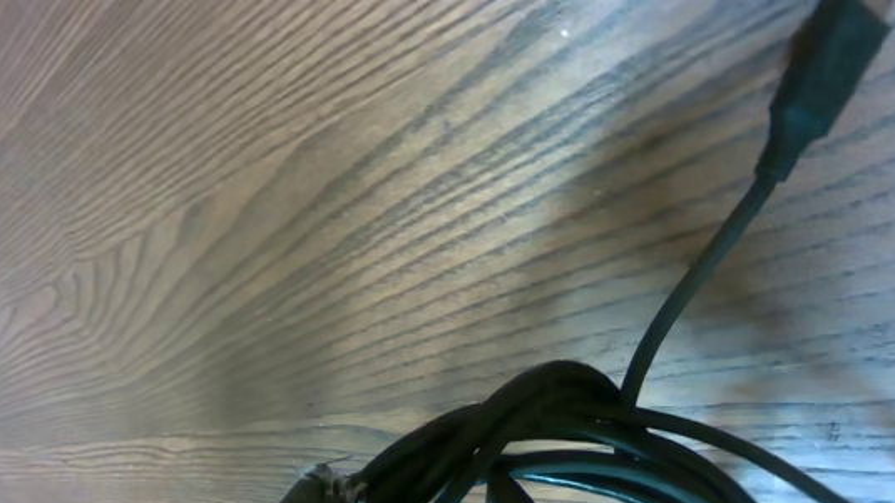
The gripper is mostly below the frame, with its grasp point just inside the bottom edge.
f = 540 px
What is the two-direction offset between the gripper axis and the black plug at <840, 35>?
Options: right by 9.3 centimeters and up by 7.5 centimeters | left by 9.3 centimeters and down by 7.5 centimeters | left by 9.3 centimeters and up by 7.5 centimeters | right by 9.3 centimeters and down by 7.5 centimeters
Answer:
right by 9.3 centimeters and up by 7.5 centimeters
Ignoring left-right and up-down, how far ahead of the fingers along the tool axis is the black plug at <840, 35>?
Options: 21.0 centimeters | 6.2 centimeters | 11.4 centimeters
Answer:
6.2 centimeters
